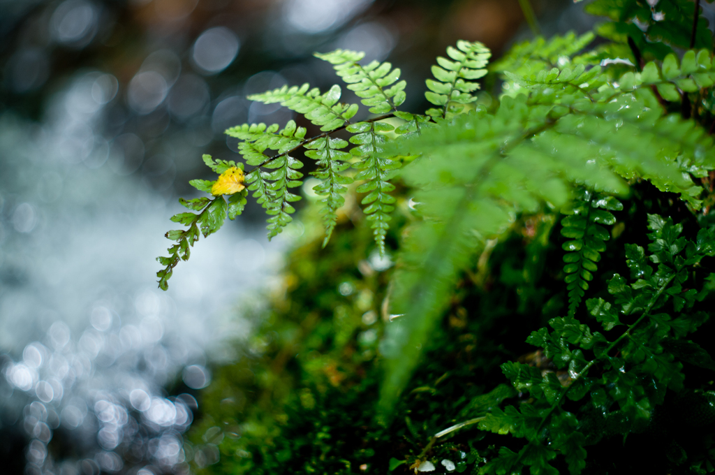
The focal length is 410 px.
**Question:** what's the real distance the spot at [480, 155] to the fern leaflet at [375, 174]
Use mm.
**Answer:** roughly 41 millimeters

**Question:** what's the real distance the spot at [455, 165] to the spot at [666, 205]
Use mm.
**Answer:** roughly 100 millimeters

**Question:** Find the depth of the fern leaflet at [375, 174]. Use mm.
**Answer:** roughly 134 millimeters

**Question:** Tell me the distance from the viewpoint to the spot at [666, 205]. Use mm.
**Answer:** roughly 146 millimeters

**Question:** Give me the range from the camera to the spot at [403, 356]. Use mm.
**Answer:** roughly 84 millimeters

